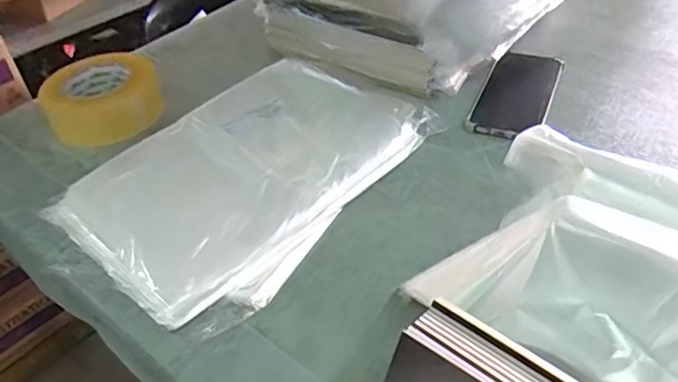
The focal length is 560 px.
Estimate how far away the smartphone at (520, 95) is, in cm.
66.4
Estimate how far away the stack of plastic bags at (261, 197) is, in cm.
57.8
